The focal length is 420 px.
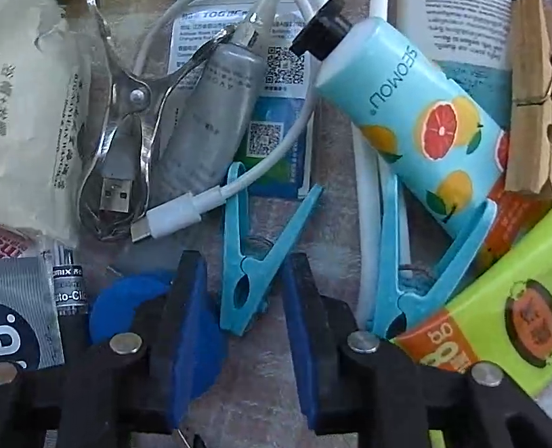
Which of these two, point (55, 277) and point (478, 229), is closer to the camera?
point (478, 229)

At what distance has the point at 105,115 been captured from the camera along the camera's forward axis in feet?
0.428

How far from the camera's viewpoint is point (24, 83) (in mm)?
99

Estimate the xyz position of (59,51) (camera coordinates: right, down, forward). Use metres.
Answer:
(-0.066, -0.051, 0.107)

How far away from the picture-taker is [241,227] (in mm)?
135

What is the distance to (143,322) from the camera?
0.297 feet

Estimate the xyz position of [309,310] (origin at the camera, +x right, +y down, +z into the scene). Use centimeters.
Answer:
(0.8, 2.1, 9.8)

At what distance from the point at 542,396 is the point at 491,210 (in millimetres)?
89

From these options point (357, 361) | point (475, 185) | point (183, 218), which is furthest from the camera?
point (183, 218)

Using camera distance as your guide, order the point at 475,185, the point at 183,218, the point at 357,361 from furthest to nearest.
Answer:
the point at 183,218
the point at 475,185
the point at 357,361

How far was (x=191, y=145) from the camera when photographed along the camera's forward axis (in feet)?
0.428

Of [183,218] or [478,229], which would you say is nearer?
[478,229]

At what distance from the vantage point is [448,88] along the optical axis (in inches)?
3.65

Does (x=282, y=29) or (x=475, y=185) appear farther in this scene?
(x=282, y=29)

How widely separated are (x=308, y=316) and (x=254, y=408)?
70mm

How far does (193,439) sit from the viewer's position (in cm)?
14.6

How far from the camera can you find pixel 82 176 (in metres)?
0.130

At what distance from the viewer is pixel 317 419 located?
7.3 cm

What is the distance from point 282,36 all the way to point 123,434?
12.4 cm

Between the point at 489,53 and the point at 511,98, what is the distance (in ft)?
0.049

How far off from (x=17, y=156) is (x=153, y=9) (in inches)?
3.34

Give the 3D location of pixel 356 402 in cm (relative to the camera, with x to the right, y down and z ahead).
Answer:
(1.6, 3.5, 7.5)

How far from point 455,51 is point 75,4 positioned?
0.160 metres
